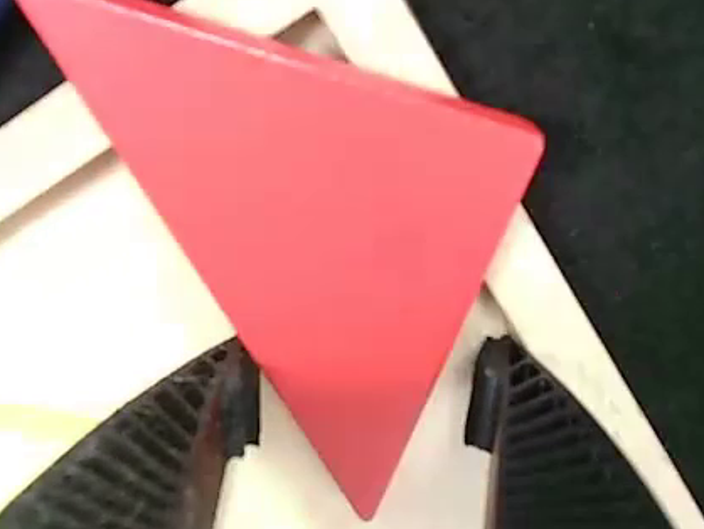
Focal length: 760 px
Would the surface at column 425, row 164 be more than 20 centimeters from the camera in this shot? No.
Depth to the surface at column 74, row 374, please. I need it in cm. 12.6
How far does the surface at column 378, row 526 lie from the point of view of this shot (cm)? 13.9
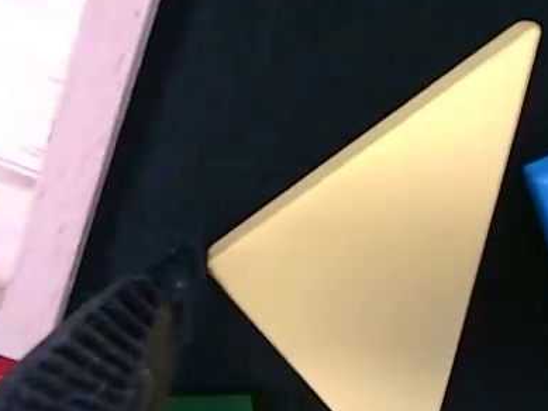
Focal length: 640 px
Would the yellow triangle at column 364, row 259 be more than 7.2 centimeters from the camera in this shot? Yes.
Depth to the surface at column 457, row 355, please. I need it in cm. 13.5
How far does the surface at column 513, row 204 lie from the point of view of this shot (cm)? 12.2
